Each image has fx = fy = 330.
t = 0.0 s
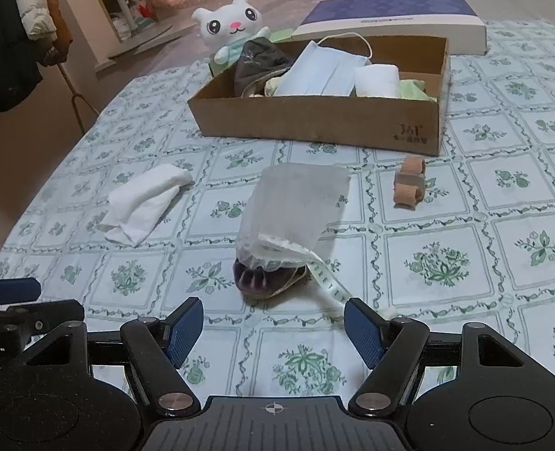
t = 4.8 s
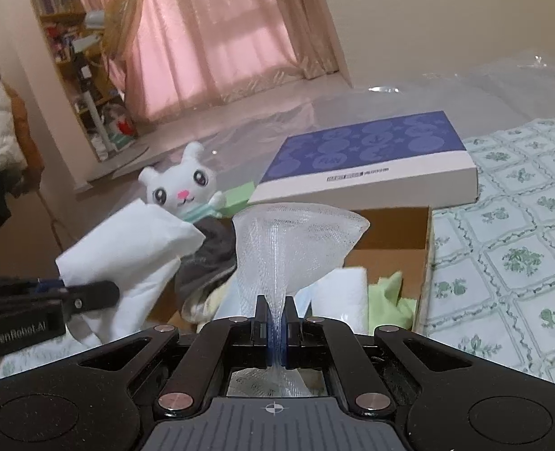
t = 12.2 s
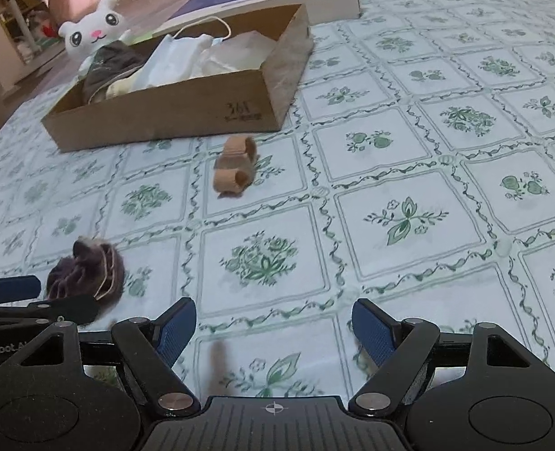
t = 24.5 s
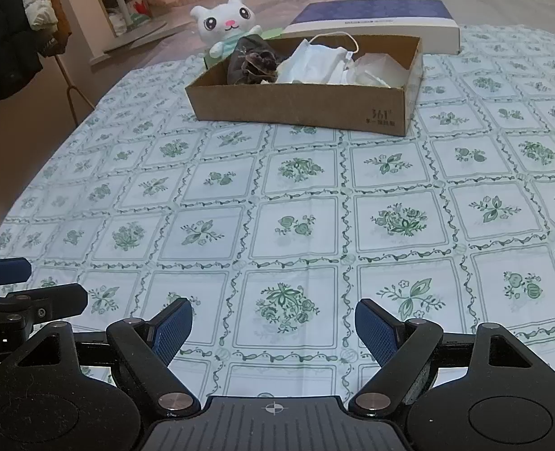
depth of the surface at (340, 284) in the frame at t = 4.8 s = 33.4 cm
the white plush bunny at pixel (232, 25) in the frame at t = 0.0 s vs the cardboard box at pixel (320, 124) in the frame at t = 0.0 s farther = the white plush bunny
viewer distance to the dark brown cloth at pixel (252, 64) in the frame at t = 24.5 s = 45.0 cm
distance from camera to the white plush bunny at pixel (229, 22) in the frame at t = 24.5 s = 58.6 cm
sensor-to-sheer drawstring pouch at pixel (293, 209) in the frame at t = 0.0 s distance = 32.6 cm
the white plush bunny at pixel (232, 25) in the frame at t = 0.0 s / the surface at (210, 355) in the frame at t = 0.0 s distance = 55.1 cm
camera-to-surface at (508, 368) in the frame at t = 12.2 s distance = 5.9 cm
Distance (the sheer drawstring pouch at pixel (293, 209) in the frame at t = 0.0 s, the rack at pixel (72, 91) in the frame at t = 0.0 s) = 162.4 cm
